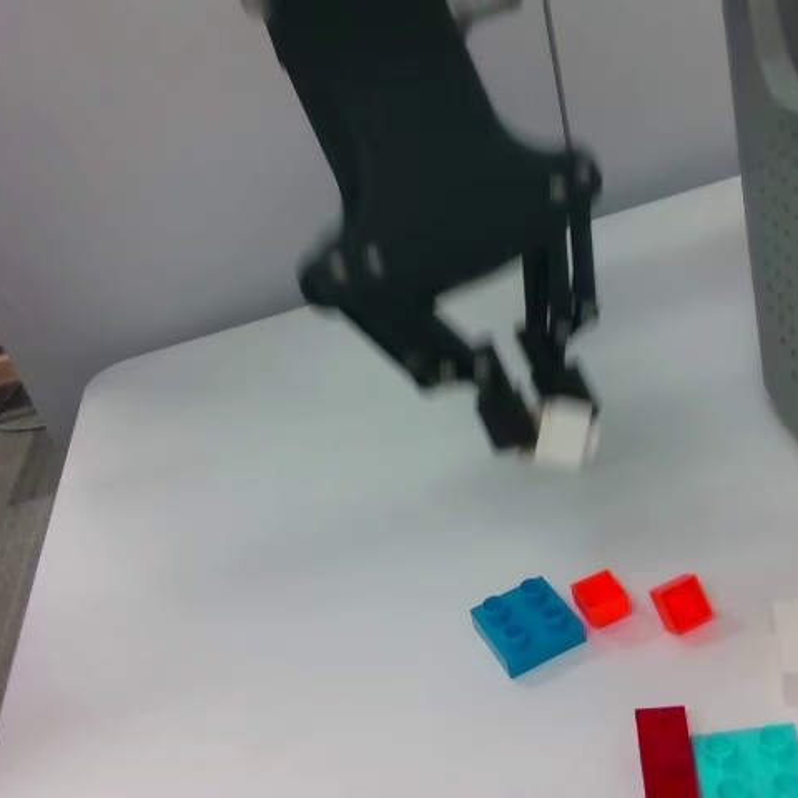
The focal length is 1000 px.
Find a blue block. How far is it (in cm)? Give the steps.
Position in the image: (527, 624)
Edges: (488, 644), (566, 604)
Apparent size = √((566 − 488)² + (644 − 604)²) = 88 px
Physical size ≈ 3.2 cm
Distance = focal length × physical size ÷ apparent size = 1000 × 3.2 ÷ 88 = 36.4 cm
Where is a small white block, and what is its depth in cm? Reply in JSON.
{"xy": [572, 419], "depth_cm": 35.3}
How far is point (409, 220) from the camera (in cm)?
31.0
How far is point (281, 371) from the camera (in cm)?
60.0
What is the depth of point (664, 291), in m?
0.56
